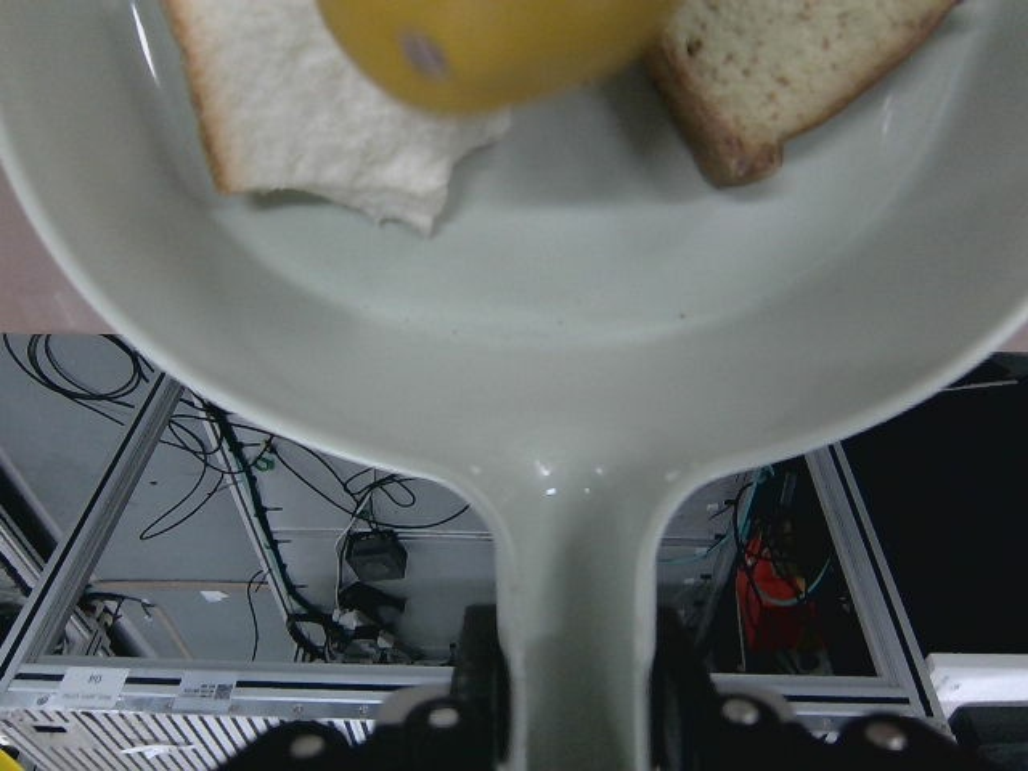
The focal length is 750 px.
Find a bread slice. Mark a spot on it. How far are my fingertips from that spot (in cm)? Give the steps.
Where the fingertips would meet: pixel (572, 654), depth ≈ 16.0 cm
Bread slice: pixel (291, 116), depth ≈ 17.3 cm
Ahead = object depth - fingertip depth = 17.3 - 16.0 = 1.3 cm
Right of the fingertips ≈ -6.4 cm
Down from the fingertips ≈ -12.0 cm
Straight-line distance = √(ahead² + right² + down²) = √(1.3² + (-6.4)² + (-12.0)²) = 13.7 cm
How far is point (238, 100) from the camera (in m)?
0.17
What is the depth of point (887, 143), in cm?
18.1
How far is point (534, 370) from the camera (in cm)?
18.1
